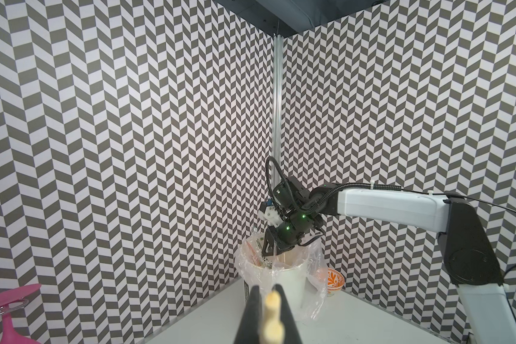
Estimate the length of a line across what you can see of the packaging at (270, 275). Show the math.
Physical size ≈ 21.4 cm
Edge pixels: (238, 271), (326, 282)
Apparent size = √((326 - 238)² + (282 - 271)²) = 89 px
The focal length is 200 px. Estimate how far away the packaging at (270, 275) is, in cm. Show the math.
Depth = focal length · physical size / apparent size = 200 · 21.4 / 89 = 48.1 cm
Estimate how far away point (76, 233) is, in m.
0.45
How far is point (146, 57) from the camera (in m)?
0.50
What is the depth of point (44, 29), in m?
0.37
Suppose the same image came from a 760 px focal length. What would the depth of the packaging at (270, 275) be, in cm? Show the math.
Depth = focal length · physical size / apparent size = 760 · 21.4 / 89 = 182.7 cm
